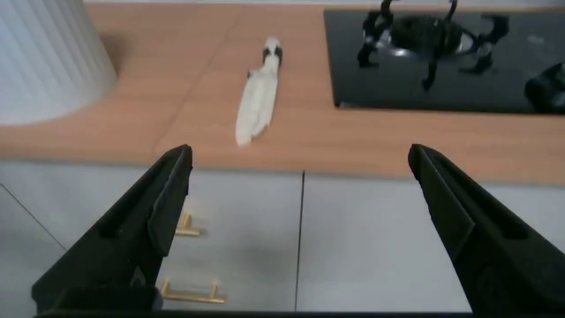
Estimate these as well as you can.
Query: What is the distance between the camera and the spot at pixel (392, 176)? I need it in cm.
Result: Looks like 27.9 cm.
Query: For this image, determine the depth of the spot at pixel (341, 108). I need it in cm.
Result: About 34.6 cm.
Query: I want to know how far the spot at pixel (505, 61) is from the spot at pixel (392, 176). I need it in cm.
Result: It's about 31.9 cm.
Query: The spot at pixel (118, 164) is how far from the camera? I need it in cm.
Result: Depth: 30.7 cm.
Query: Which one is less deep in the scene, the spot at pixel (433, 134) or the spot at pixel (505, 61)?
Result: The spot at pixel (433, 134), I think.
Query: How far from the spot at pixel (118, 164) is the spot at pixel (433, 134)? I need it in cm.
Result: Estimated: 33.7 cm.
